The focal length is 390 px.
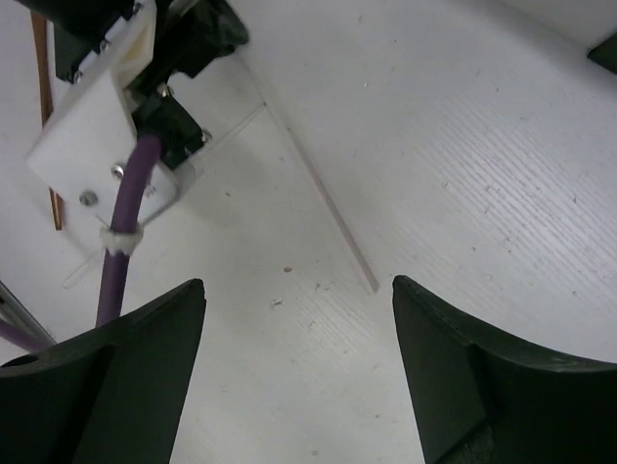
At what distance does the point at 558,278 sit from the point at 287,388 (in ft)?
0.659

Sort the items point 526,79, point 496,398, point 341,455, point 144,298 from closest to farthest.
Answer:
point 496,398 → point 526,79 → point 341,455 → point 144,298

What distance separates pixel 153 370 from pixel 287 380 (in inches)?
8.13

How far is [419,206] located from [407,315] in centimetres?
13.9

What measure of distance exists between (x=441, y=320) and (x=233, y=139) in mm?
221

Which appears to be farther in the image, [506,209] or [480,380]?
[506,209]

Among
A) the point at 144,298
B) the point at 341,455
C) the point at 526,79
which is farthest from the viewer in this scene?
the point at 144,298

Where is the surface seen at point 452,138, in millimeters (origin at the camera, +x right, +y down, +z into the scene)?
(90, -59, 241)

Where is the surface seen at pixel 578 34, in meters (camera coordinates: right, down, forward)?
(0.154, -0.112, 0.217)

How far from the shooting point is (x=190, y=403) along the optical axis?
0.317 meters

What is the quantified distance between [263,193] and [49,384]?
22.2 centimetres

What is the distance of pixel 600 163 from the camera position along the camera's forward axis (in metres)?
0.222

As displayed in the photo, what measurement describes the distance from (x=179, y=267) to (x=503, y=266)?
0.233m

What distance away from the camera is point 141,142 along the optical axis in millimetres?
121

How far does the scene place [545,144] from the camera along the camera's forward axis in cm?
22.8

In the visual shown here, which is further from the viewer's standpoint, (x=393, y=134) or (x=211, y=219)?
(x=211, y=219)

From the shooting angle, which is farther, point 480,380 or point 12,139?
point 12,139

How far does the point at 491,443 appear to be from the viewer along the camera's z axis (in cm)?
6.8

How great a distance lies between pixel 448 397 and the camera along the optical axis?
8.8 centimetres

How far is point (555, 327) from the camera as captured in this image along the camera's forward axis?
0.238 metres

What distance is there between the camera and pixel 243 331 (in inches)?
11.62

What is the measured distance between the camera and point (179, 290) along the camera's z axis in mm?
129

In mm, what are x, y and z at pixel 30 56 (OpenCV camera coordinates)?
(-227, -143, 315)
